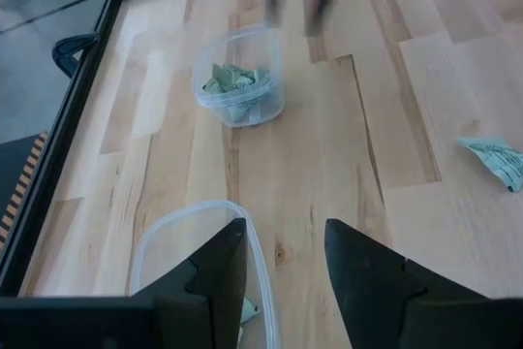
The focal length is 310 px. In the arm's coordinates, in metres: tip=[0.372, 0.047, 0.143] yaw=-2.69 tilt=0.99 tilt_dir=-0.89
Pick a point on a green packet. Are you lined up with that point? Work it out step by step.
Green packet: pixel (512, 165)
Spot straight below the gripper: (338, 311)
Gap right in the image ≈ 0.131 m
Gap up in the image ≈ 0.080 m
Image right, in the arm's axes = (cos(yaw), sin(yaw)) = (cos(-2.69), sin(-2.69)) = (-0.900, -0.436)
Image up, in the arm's axes = (-sin(yaw), cos(yaw)) = (0.436, -0.900)
Move = gap right * image right + gap up * image up = 0.131 * (-0.900, -0.436) + 0.080 * (0.436, -0.900) = (-0.083, -0.129) m
Target = tip + move = (0.372, 0.047) + (-0.083, -0.129) = (0.289, -0.082) m
Distance to move = sqrt((-0.083)^2 + (-0.129)^2) = 0.153 m
Lined up (within 0.02 m)? 0.153 >= 0.02, so no
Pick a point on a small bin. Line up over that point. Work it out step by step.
Small bin: pixel (248, 48)
Spot straight below the gripper: (338, 311)
Gap right in the image ≈ -0.060 m
Gap up in the image ≈ 0.294 m
Image right, in the arm's axes = (cos(yaw), sin(yaw)) = (cos(-2.69), sin(-2.69)) = (-0.900, -0.436)
Image up, in the arm's axes = (-sin(yaw), cos(yaw)) = (0.436, -0.900)
Move = gap right * image right + gap up * image up = -0.060 * (-0.900, -0.436) + 0.294 * (0.436, -0.900) = (0.182, -0.238) m
Target = tip + move = (0.372, 0.047) + (0.182, -0.238) = (0.554, -0.191) m
Distance to move = sqrt(0.182^2 + (-0.238)^2) = 0.300 m
Already lined up (within 0.02 m)? 0.300 >= 0.02, so no
